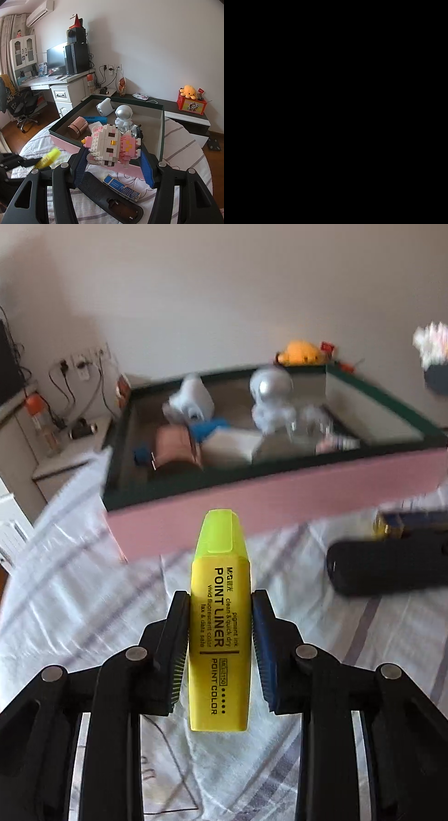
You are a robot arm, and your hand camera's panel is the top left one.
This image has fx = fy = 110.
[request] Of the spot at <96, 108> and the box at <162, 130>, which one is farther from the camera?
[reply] spot at <96, 108>
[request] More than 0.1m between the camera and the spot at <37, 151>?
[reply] Yes
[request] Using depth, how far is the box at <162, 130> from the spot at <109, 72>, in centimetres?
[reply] 117.3
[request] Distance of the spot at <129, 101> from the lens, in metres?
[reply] 0.365
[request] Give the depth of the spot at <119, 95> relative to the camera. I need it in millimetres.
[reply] 1287
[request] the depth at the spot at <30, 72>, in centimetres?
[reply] 165.0
